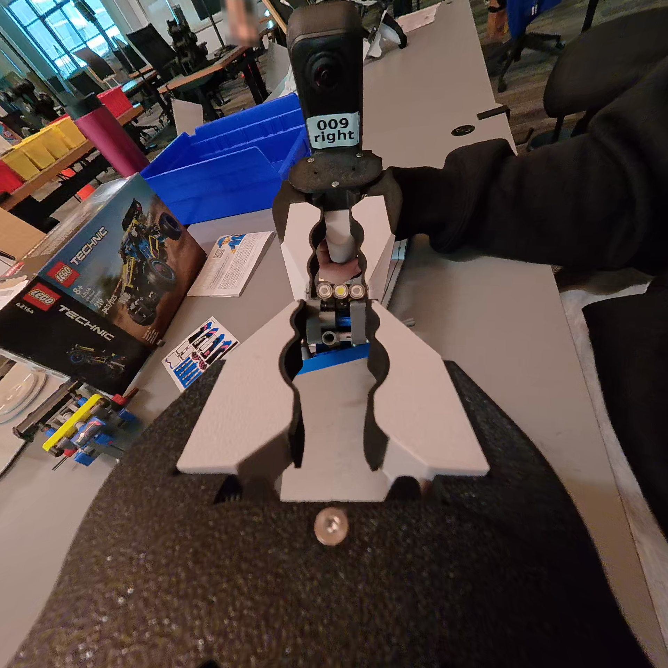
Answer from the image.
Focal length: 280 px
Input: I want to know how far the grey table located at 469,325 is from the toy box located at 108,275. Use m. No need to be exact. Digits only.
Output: 0.40
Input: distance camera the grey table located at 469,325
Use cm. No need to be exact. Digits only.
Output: 26
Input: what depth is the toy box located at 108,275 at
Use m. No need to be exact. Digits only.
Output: 0.33
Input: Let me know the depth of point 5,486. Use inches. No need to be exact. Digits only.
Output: 13
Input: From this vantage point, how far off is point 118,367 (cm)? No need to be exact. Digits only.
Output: 33
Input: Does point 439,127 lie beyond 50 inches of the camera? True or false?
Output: false
